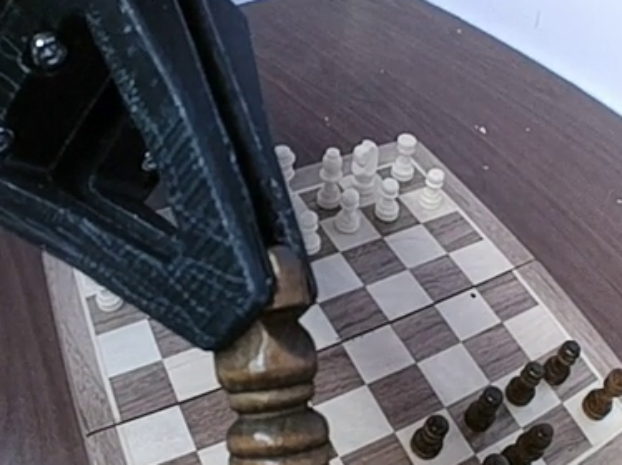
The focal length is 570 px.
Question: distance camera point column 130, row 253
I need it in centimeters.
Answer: It's about 9.0 centimeters away.

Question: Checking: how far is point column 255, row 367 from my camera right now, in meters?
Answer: I'd say 0.082 meters.

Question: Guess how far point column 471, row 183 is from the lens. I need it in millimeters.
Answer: I'd estimate 439 millimeters.

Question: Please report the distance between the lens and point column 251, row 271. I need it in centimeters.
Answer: Approximately 8.2 centimeters.

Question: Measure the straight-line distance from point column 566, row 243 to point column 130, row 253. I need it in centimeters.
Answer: Approximately 37.9 centimeters.

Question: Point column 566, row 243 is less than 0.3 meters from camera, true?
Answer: No.

